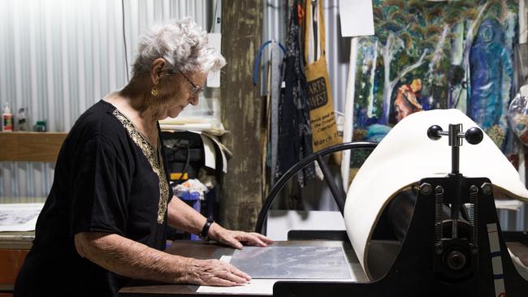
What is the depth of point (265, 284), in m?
1.24
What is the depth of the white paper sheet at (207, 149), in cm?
292.0
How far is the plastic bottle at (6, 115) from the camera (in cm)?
314.6
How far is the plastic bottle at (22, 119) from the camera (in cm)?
319.1
